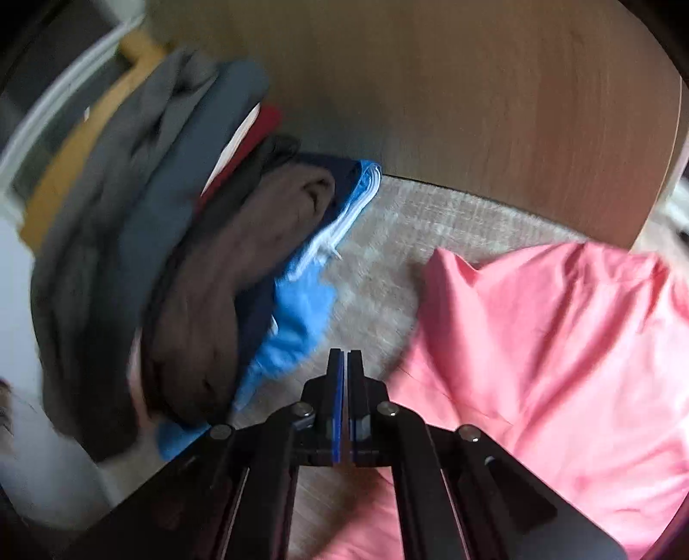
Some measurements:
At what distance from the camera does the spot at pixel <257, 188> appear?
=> About 0.157 m
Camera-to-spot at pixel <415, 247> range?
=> About 0.219 m
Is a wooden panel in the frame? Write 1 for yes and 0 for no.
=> 1
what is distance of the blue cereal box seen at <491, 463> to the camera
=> Blue cereal box not visible
